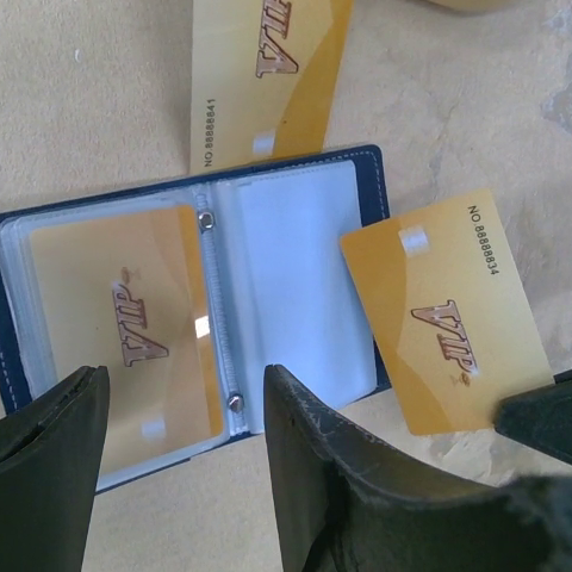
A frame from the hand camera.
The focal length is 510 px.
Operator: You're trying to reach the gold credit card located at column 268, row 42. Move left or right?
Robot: right
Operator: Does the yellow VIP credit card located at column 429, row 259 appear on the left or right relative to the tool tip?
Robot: right
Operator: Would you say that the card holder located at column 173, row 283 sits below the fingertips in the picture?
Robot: no
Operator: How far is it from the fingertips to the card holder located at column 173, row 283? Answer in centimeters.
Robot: 3.8 centimeters
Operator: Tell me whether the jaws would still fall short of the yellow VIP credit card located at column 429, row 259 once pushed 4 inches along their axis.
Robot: no
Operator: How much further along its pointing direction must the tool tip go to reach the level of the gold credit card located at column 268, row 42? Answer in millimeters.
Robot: 83 millimeters
